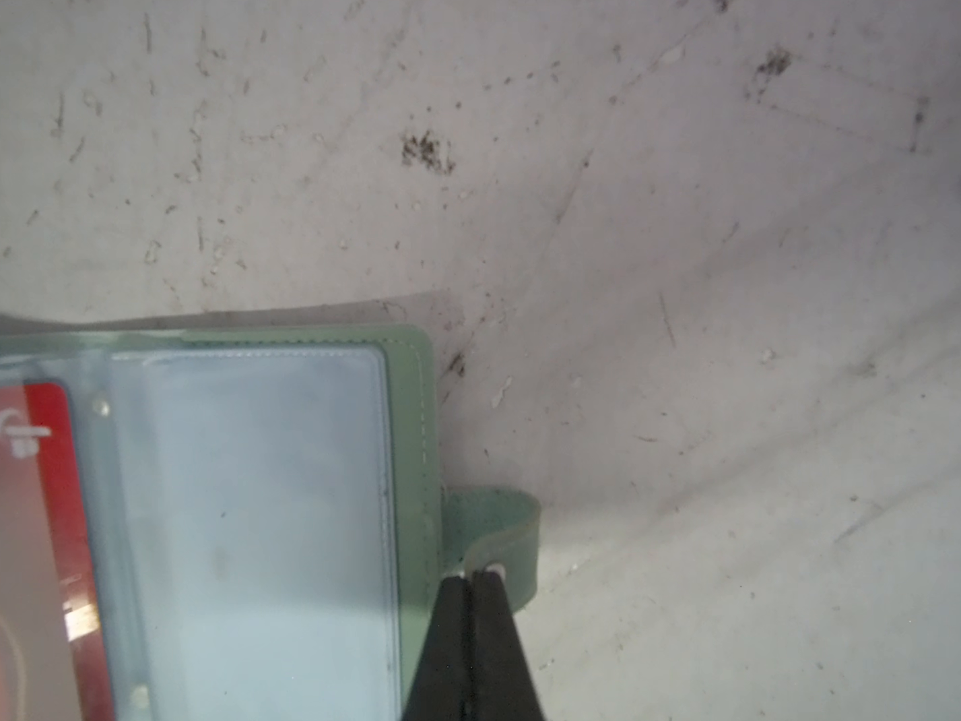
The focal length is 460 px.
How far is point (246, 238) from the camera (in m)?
0.11
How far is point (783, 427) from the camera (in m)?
0.13
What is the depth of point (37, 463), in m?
0.11
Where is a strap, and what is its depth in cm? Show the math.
Pixel: (490, 517)
Opposite edges: (443, 546), (538, 551)
Size in the image = √((538 - 443)² + (551 - 546)²) = 95 px
True size ≈ 2.6 cm
Depth = focal length · true size / size in the image = 460 · 2.6 / 95 = 12.6 cm
